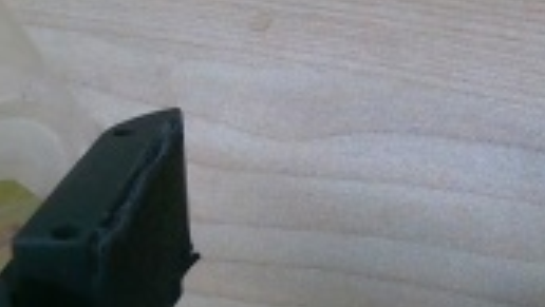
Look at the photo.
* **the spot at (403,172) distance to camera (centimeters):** 13.8
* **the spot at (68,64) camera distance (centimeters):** 16.9
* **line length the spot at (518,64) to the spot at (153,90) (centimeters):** 8.1
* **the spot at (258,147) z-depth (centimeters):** 14.8
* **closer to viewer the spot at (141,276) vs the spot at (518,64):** spot at (141,276)
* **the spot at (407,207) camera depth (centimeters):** 13.5
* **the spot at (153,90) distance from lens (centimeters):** 16.0
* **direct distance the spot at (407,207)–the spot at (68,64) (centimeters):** 8.9
